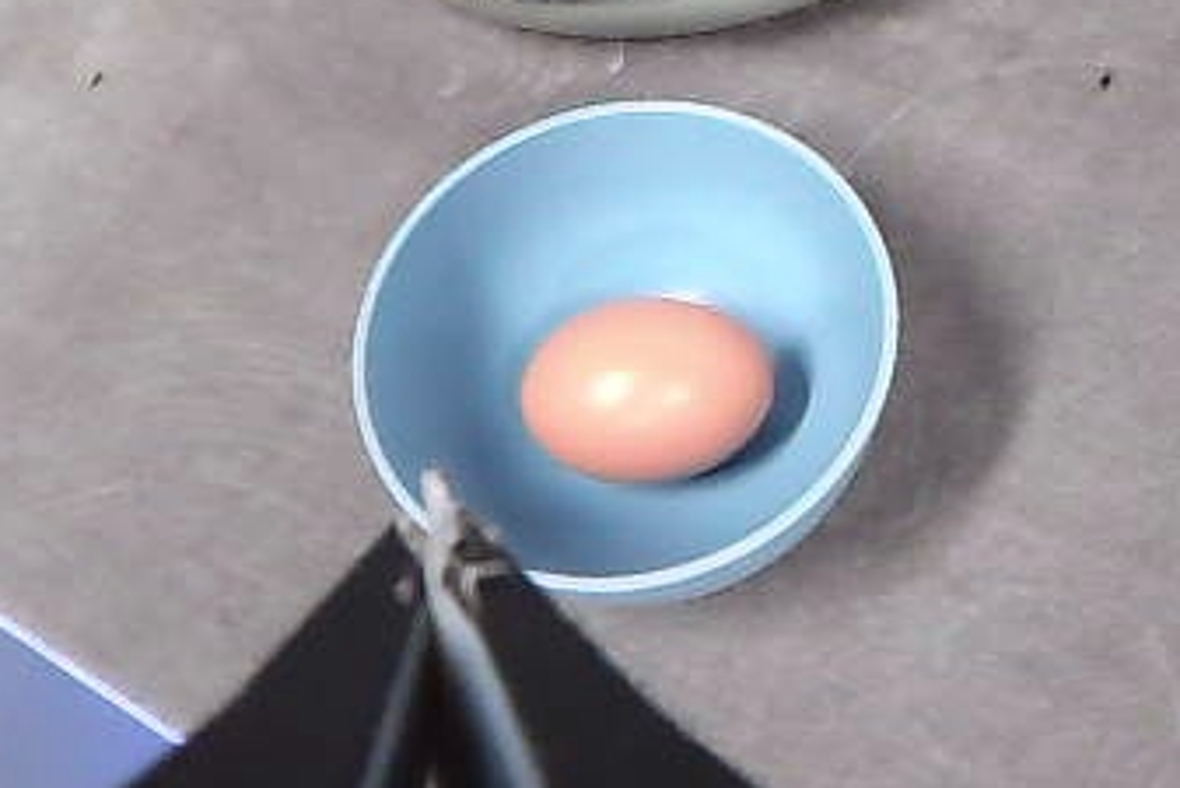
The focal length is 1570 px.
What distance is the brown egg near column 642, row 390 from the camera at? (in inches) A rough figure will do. It's 14 inches away.
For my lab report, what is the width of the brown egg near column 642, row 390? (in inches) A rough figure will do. 2 inches wide.
